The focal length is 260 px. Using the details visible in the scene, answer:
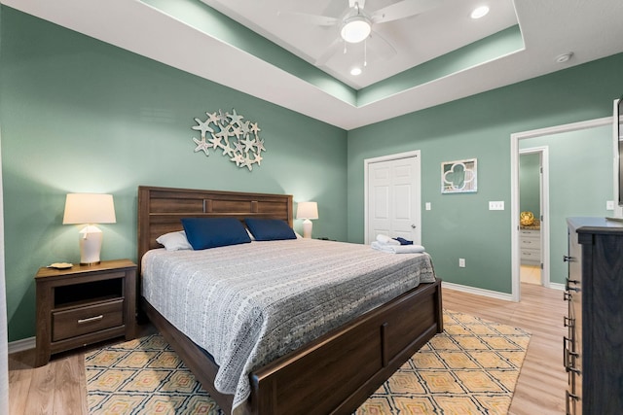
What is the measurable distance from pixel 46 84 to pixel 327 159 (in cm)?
359

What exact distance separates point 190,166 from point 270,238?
4.17 ft

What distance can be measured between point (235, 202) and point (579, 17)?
3.74 meters

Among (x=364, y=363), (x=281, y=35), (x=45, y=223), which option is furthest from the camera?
(x=281, y=35)

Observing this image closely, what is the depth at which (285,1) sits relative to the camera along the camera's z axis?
7.93ft

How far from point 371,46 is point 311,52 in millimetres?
707

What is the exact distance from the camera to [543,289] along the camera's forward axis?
12.1ft

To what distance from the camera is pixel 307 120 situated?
440 centimetres

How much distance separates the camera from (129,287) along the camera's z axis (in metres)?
2.23

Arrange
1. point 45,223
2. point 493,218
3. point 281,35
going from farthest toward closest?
point 493,218 → point 281,35 → point 45,223

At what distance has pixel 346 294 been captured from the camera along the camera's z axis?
1.54 meters

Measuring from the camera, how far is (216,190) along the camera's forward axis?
3.21 metres

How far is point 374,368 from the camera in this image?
1640 millimetres

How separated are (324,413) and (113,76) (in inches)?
131

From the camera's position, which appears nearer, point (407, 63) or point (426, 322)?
point (426, 322)

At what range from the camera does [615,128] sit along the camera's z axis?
2.48 m

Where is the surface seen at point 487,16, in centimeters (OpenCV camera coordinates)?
(171, -186, 254)

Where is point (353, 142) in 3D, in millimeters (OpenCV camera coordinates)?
(818, -1259, 5047)

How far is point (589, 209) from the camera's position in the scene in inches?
138

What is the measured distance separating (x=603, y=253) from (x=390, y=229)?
381 centimetres

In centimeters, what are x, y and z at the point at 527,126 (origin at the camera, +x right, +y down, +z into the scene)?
(260, -97, 315)

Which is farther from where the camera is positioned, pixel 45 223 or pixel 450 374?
pixel 45 223

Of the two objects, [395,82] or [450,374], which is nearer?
[450,374]
